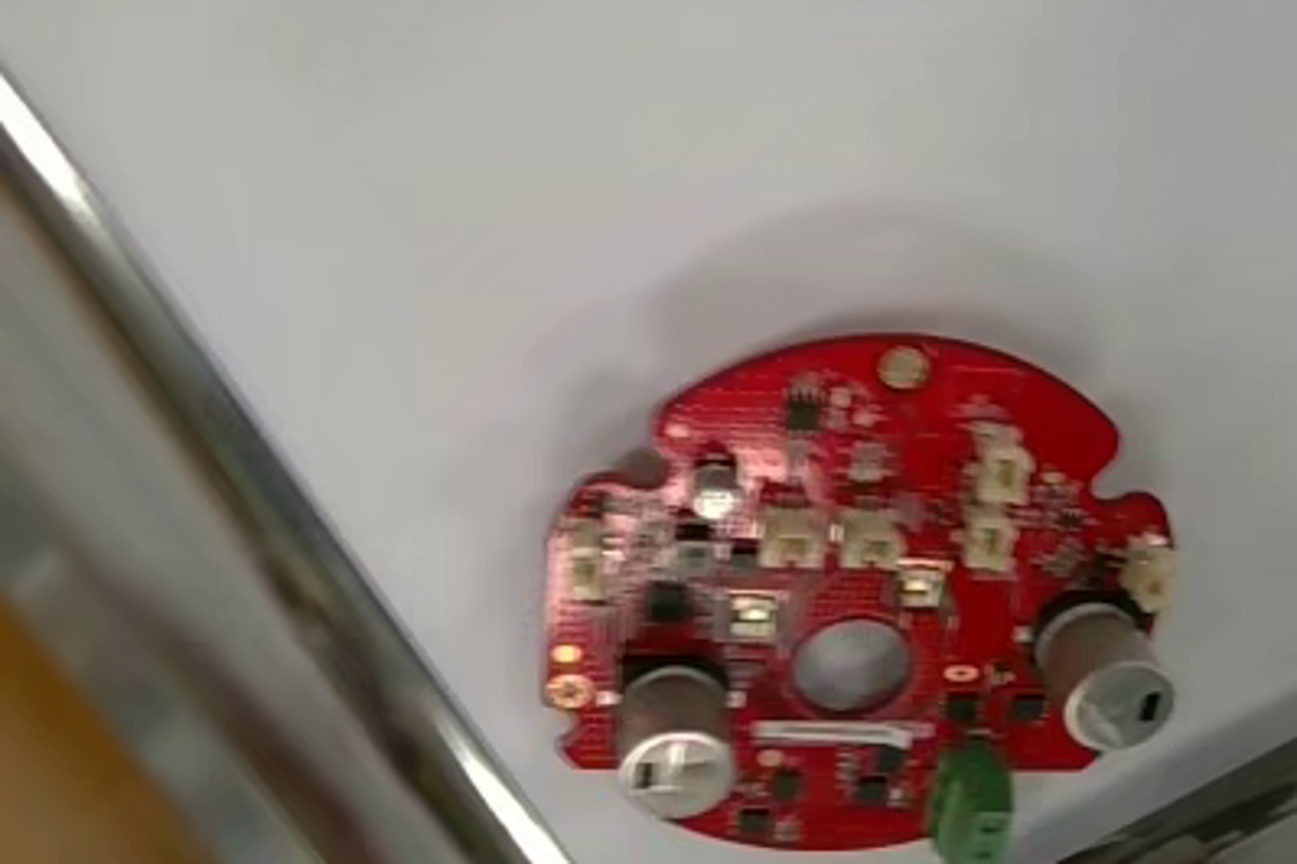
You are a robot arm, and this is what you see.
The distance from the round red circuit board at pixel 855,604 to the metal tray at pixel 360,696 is 7.2cm.
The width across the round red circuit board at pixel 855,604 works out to 8.6cm.
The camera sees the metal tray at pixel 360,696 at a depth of 18.3cm.
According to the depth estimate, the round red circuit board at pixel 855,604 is 18.5cm from the camera.
